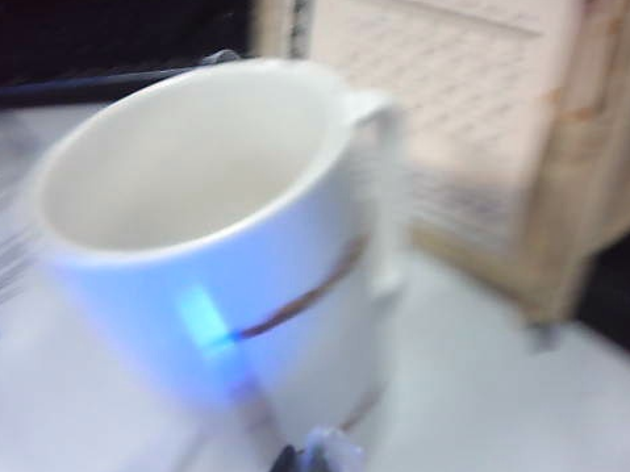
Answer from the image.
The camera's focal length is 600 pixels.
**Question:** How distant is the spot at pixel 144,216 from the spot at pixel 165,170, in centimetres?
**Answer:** 1.6

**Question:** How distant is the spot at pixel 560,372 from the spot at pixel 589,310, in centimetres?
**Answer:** 3.1

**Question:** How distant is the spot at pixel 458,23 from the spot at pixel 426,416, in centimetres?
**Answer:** 14.3

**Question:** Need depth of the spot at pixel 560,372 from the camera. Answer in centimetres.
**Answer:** 21.4

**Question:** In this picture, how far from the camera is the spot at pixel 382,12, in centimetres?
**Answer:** 24.3

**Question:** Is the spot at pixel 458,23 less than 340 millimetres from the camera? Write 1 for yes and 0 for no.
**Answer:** 1

